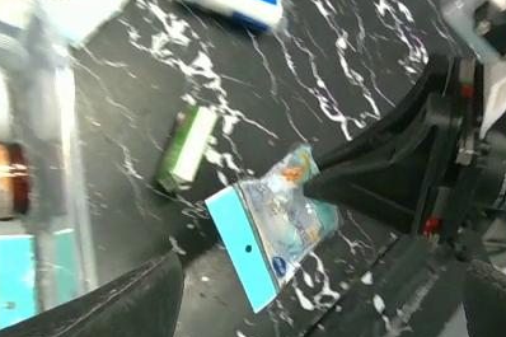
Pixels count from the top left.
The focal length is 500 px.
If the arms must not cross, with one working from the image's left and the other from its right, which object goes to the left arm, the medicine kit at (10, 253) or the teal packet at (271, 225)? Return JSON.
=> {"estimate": "the medicine kit"}
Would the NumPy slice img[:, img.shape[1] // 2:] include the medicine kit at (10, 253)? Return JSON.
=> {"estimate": "no"}
